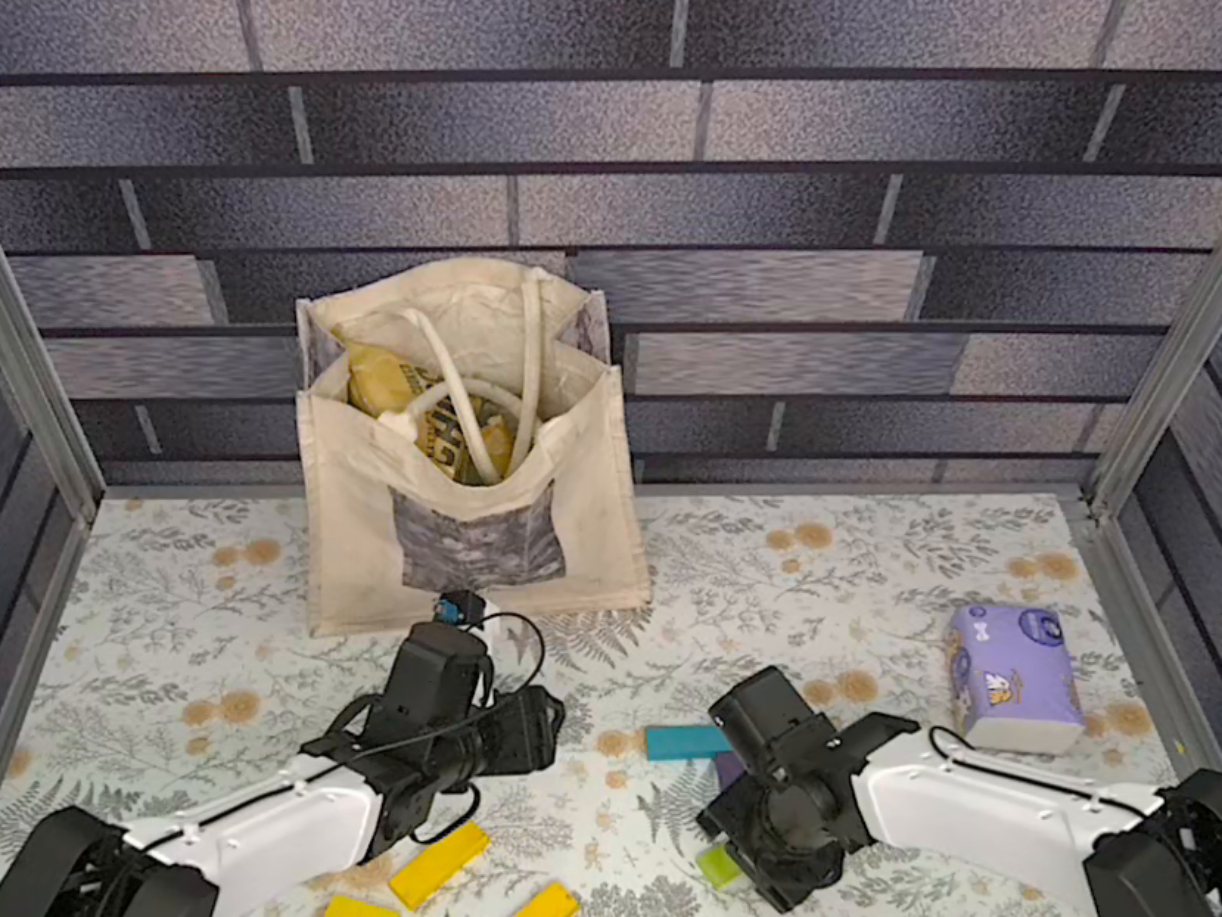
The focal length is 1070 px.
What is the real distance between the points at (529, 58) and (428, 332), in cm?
24.5
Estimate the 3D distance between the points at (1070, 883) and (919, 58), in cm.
70.8
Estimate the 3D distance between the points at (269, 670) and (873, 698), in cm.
60.8
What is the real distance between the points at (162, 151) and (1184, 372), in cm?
103.8
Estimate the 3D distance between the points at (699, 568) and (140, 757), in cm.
60.4
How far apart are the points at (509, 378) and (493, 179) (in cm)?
19.7
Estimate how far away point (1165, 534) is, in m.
1.18
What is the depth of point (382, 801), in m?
0.66
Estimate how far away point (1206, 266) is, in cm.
104.3
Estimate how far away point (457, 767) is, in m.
0.78
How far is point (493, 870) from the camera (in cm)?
94.0
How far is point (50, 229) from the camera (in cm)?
101.6
